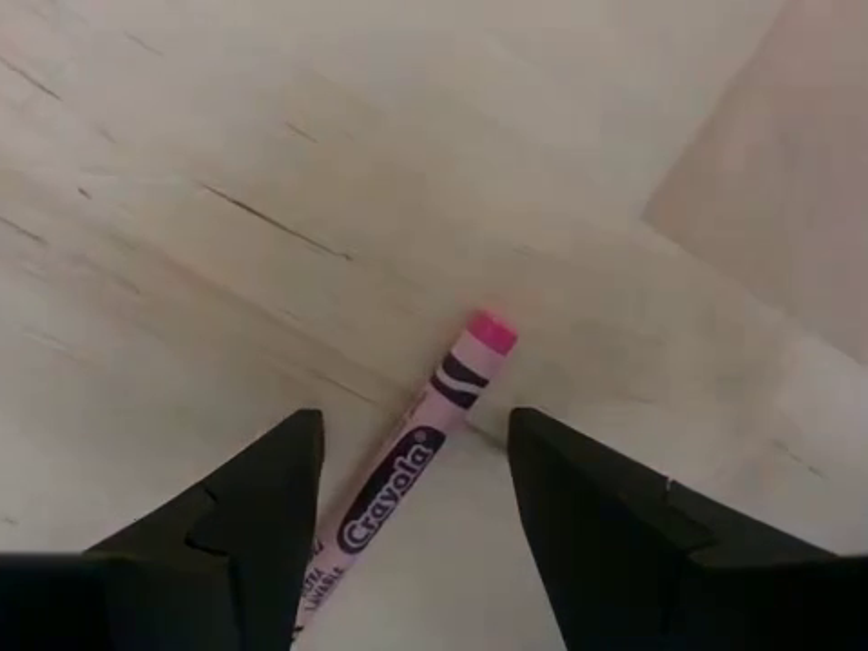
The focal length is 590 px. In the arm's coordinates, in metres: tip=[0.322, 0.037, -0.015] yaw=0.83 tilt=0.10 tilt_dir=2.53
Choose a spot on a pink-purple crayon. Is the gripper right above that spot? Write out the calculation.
Pink-purple crayon: at (412, 474)
Spot straight below the gripper: (424, 428)
Error right in the picture ≈ -0.003 m
Error up in the picture ≈ -0.004 m
Picture right, in the arm's axes = (cos(yaw), sin(yaw)) = (cos(0.83), sin(0.83)) = (0.675, 0.738)
Picture up, in the arm's axes = (-sin(yaw), cos(yaw)) = (-0.738, 0.675)
Move = error right · picture right + error up · picture up = -0.003 · (0.675, 0.738) + (-0.004) · (-0.738, 0.675) = (0.001, -0.005) m
Goal = tip + move = (0.322, 0.037) + (0.001, -0.005) = (0.323, 0.032) m
Distance to move = √(0.001² + (-0.005)²) = 0.005 m
Lined up (within 0.02 m)? 0.005 < 0.02, so yes
